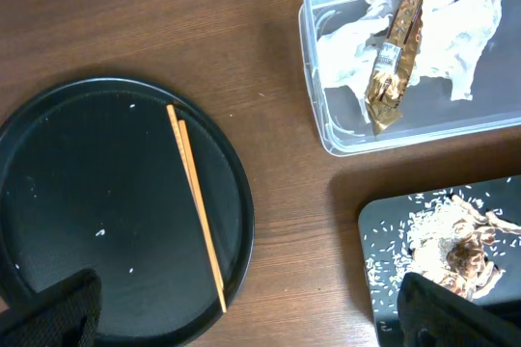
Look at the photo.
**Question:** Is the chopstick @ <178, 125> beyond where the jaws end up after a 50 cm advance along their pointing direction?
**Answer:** Nope.

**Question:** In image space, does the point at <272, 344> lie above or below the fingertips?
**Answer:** The point at <272, 344> appears below the fingertips in the image.

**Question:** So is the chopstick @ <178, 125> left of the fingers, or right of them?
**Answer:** From what I can see, left.

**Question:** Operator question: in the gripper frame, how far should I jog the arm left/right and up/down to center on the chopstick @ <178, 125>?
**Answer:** Go 8.8 cm to the left and 3.7 cm down.

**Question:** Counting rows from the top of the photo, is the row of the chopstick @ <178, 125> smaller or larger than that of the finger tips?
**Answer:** The row number is smaller for the chopstick @ <178, 125>.

